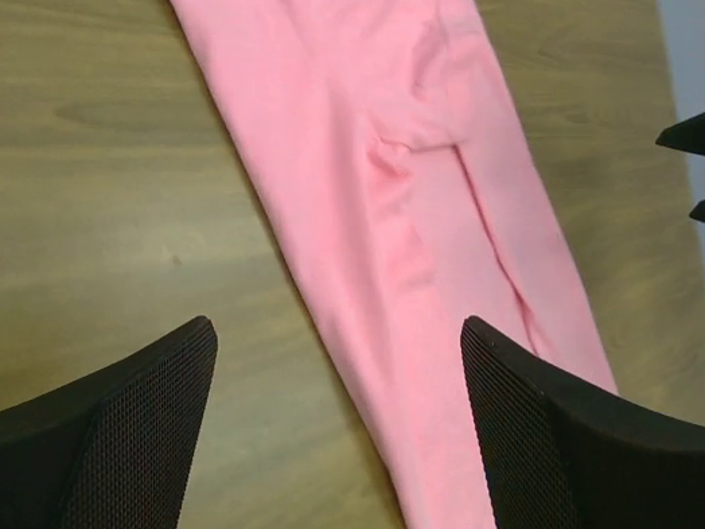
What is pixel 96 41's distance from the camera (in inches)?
8.99

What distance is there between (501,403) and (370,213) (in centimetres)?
20.9

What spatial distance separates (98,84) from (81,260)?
77 millimetres

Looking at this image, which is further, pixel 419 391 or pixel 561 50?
pixel 561 50

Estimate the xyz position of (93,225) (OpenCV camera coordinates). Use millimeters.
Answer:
(-109, -16, 221)

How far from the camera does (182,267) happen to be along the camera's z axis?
0.242 meters

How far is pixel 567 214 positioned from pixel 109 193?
1.235 ft

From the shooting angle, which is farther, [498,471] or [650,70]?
[650,70]

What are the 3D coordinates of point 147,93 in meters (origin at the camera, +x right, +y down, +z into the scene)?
(-0.094, -0.078, 0.240)

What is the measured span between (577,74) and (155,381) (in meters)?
0.512

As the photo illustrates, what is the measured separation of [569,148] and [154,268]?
38.7 centimetres

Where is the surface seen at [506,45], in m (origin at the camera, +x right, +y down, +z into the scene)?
(0.126, -0.180, 0.428)

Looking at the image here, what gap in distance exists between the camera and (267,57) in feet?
0.903

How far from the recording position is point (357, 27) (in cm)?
31.7

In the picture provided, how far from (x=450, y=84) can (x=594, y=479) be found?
34.3 centimetres

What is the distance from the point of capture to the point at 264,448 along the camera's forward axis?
10.21 inches

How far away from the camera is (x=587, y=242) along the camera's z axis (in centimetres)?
47.8

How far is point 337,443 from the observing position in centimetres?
28.6

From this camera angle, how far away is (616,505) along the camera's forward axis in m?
0.061

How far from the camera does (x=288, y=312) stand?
27.5cm

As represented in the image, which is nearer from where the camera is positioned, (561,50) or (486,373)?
(486,373)

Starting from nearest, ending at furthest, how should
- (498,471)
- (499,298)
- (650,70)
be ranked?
(498,471) → (499,298) → (650,70)

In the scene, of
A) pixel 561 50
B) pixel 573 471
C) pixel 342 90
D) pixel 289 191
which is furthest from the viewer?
pixel 561 50
